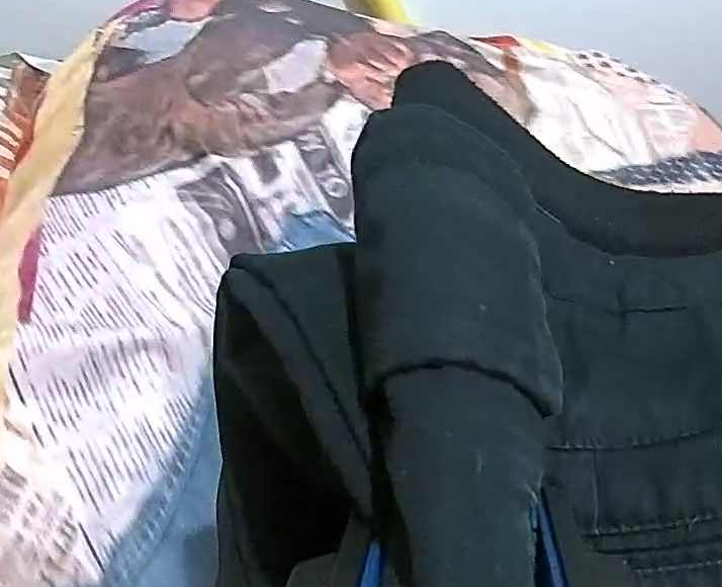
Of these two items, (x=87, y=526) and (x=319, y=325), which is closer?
(x=319, y=325)

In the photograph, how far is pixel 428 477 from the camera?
0.302 ft

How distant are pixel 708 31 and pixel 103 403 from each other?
5.299ft

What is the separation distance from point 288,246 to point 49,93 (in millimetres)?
328

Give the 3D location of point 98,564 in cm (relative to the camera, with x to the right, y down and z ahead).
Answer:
(-14.0, 13.2, 27.7)

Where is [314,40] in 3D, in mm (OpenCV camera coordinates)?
(-47, -225, 526)

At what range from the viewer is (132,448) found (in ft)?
1.074

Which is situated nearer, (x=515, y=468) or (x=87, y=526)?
(x=515, y=468)

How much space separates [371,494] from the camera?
9.5 centimetres

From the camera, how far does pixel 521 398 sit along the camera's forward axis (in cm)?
10.6

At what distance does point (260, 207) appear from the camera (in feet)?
1.492

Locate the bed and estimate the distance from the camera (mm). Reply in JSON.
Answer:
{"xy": [137, 266], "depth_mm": 389}

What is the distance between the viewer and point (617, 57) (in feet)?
4.550

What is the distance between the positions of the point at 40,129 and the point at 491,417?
0.537m

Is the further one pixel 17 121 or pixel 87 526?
pixel 17 121

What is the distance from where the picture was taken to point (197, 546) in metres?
0.294

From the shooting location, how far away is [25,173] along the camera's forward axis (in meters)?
0.477

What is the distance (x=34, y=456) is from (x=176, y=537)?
0.306 feet
